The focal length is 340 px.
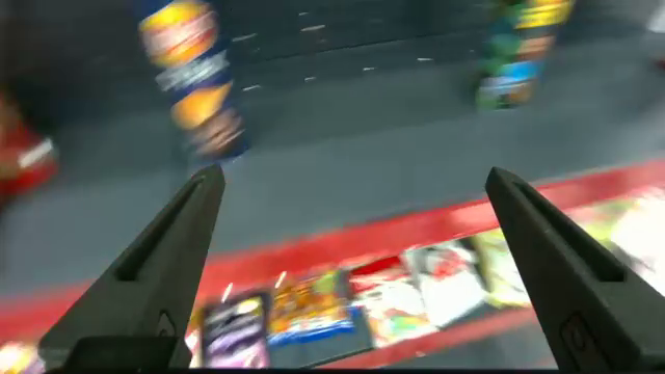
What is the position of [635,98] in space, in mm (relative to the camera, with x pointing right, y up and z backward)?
(427, 136, -476)

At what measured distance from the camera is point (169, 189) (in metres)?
0.382

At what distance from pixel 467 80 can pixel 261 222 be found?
390 millimetres

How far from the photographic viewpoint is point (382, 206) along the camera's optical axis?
0.350 meters

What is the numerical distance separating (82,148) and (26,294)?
21.3cm

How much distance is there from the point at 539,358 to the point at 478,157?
0.577m

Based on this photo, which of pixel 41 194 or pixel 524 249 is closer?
pixel 524 249

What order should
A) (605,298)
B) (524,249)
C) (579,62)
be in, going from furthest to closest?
1. (579,62)
2. (524,249)
3. (605,298)

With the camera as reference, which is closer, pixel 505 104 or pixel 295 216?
pixel 295 216

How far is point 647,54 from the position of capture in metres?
0.567

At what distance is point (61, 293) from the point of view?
0.299 m

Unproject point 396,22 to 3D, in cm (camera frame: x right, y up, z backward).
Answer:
(9.7, 25.8, -50.7)

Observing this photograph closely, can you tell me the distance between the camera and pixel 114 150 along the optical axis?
43.6cm

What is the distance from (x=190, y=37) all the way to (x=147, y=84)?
0.716 ft

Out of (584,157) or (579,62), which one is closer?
(584,157)

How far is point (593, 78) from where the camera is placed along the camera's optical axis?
0.519m

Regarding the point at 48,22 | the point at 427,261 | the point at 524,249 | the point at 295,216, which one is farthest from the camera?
the point at 427,261

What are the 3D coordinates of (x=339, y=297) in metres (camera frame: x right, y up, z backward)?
(0.015, -0.208, -0.681)

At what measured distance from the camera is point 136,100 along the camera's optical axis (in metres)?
0.488

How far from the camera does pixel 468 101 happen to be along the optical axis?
1.585 feet

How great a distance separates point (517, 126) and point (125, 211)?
1.581 ft

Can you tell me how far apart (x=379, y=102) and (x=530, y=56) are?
19.4cm

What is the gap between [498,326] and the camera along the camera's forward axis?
27.33 inches
